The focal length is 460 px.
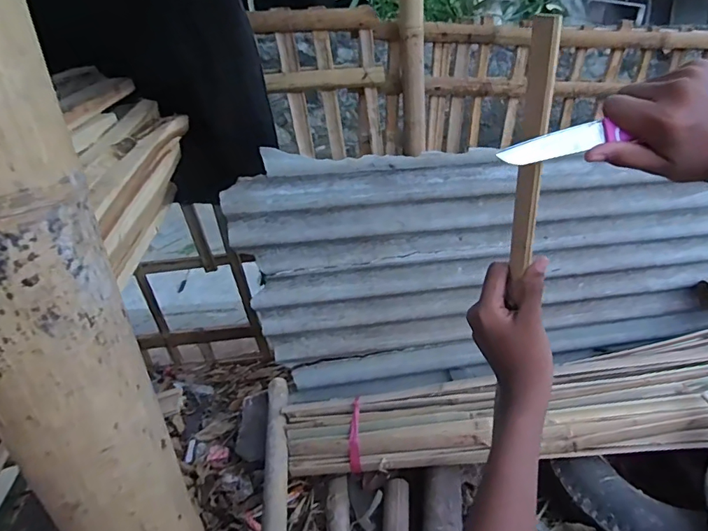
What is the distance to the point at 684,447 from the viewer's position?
0.819m

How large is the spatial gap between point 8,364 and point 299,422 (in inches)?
32.24

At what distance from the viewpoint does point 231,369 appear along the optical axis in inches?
55.18

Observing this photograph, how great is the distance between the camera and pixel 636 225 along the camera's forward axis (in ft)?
3.364

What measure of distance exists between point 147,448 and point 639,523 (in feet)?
2.719

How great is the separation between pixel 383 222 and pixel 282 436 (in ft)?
1.661

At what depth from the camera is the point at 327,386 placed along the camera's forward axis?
44.19 inches

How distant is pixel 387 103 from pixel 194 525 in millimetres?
927

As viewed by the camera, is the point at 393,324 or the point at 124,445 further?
the point at 393,324

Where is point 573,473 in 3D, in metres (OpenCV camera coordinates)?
(0.440, 0.414, 0.894)

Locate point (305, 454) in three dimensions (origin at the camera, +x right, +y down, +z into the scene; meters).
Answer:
(-0.093, 0.390, 1.005)

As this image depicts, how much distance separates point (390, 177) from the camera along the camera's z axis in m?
0.967

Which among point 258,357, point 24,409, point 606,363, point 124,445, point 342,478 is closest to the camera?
point 24,409

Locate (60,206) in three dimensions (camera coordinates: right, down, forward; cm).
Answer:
(-14.8, -3.1, 25.6)

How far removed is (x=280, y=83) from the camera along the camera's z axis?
3.356 ft

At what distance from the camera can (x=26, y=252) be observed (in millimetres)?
253

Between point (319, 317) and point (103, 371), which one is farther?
point (319, 317)

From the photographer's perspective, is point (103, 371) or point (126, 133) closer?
point (103, 371)

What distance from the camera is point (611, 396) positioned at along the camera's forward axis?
2.973 feet

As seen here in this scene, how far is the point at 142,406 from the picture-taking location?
351mm

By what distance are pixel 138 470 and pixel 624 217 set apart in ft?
3.472

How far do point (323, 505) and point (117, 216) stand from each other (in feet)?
2.314

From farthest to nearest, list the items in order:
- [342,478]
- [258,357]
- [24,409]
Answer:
[258,357]
[342,478]
[24,409]
